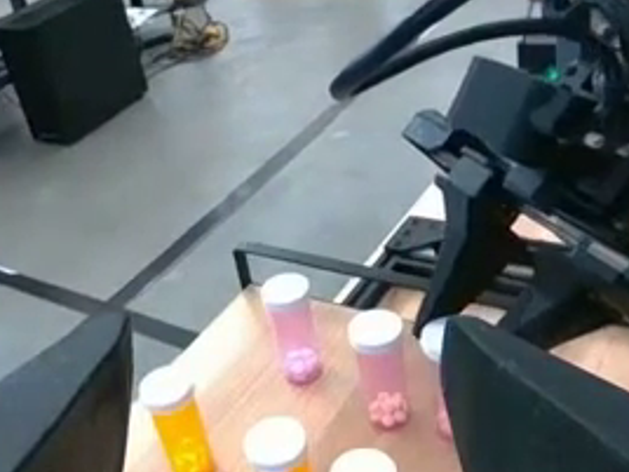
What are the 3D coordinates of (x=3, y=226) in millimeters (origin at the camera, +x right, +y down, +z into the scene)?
(-1181, -36, 2771)

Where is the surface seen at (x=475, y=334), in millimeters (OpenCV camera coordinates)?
(20, 13, 101)

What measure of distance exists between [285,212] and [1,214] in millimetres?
1164

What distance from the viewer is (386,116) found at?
117.93 inches

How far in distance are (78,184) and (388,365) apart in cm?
277.0

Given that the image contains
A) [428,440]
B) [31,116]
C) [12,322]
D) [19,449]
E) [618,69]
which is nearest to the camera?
[19,449]

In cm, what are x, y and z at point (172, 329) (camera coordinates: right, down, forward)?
(-40.2, 26.1, 210.6)

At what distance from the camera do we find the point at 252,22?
430.7cm

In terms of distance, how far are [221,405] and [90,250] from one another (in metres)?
2.22

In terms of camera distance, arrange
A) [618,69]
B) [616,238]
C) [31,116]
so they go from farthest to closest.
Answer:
[31,116] → [616,238] → [618,69]

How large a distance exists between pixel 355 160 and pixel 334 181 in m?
0.15

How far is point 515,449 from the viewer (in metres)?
0.09

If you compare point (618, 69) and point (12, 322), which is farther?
point (12, 322)

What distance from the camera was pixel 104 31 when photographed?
3.36 m

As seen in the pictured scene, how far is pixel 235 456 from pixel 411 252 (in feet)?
1.27

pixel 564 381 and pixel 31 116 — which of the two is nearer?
pixel 564 381

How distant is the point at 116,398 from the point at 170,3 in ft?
15.11

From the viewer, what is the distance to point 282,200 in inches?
101.95

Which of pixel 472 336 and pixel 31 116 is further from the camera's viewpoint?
pixel 31 116

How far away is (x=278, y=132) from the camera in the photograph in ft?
9.99

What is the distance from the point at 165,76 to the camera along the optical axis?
3.83m

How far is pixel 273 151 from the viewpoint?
9.546 feet

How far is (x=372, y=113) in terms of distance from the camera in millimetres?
3036
